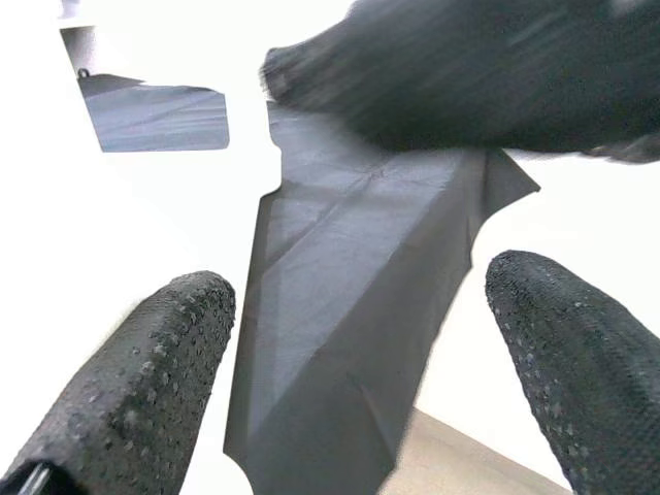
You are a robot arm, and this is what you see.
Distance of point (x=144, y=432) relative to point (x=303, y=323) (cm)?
20.6
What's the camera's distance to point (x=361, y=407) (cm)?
26.0
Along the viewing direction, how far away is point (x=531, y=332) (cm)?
8.4
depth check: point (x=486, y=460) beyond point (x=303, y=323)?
yes
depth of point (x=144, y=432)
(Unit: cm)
6.1
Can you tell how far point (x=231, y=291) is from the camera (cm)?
10.3
